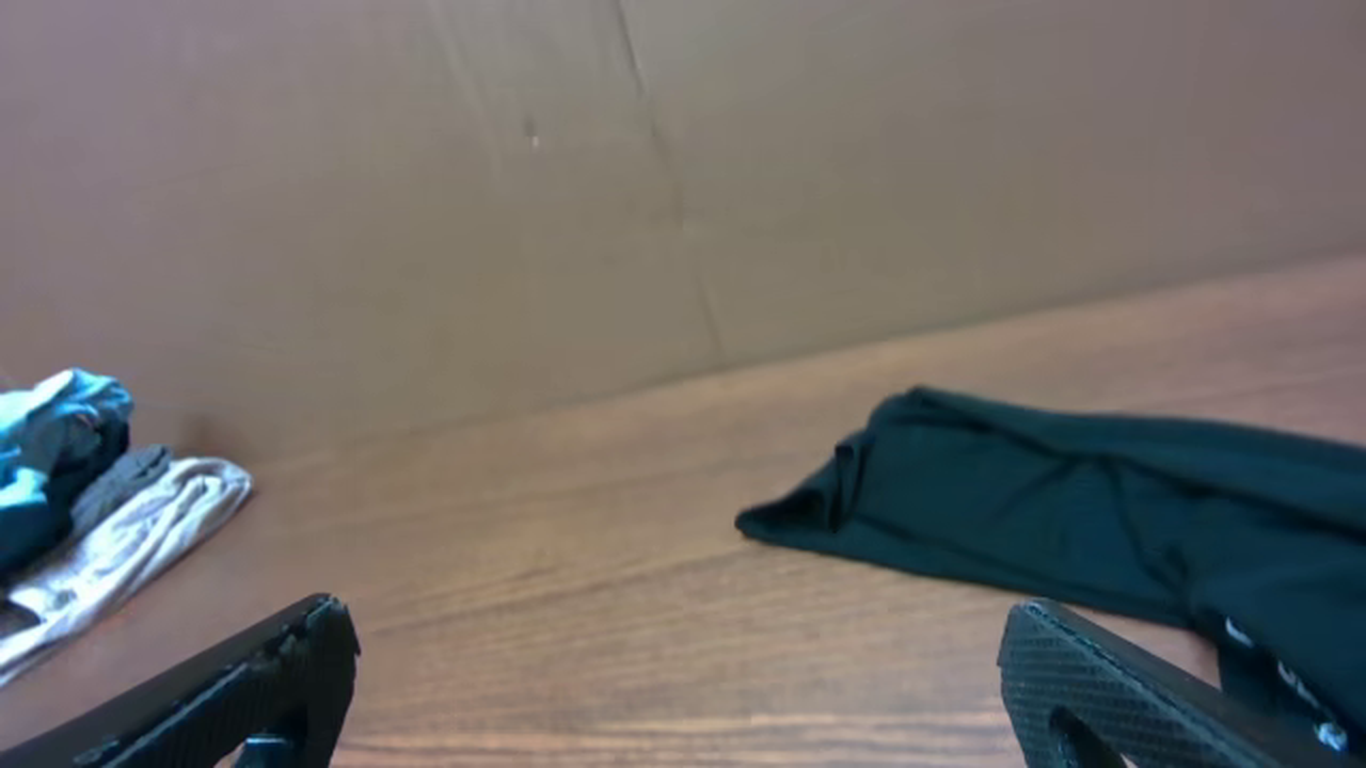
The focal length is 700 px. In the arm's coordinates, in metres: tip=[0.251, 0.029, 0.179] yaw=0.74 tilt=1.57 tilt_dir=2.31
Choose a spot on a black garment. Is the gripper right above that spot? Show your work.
Black garment: pixel (1174, 521)
Spot straight below the gripper: below the picture
Gap right in the picture: about 0.184 m
Gap up in the picture: about 0.187 m
Picture right, in the arm's axes = (cos(yaw), sin(yaw)) = (cos(0.74), sin(0.74)) = (0.738, 0.674)
Picture up, in the arm's axes = (-sin(yaw), cos(yaw)) = (-0.674, 0.738)
Move = gap right * picture right + gap up * picture up = 0.184 * (0.738, 0.674) + 0.187 * (-0.674, 0.738) = (0.010, 0.262) m
New position = tip + move = (0.251, 0.029) + (0.010, 0.262) = (0.261, 0.291) m
Distance to move = sqrt(0.010^2 + 0.262^2) = 0.262 m
Lined up (within 0.02 m)? 0.262 >= 0.02, so no
